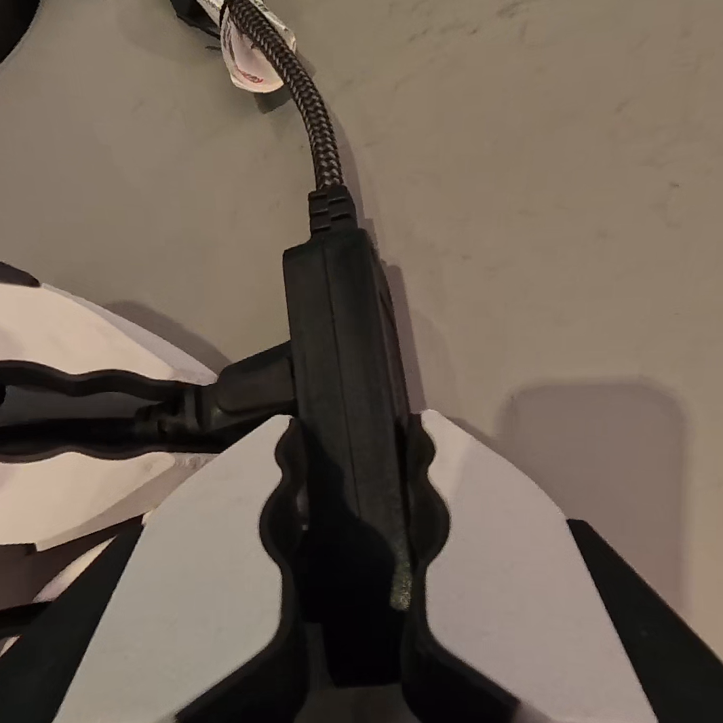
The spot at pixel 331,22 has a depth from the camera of 24.3 cm.
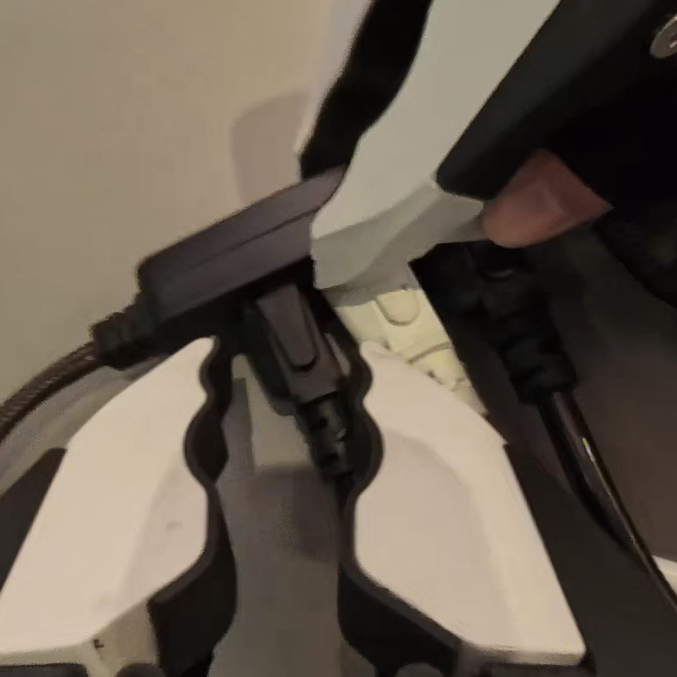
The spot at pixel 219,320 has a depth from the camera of 15.8 cm.
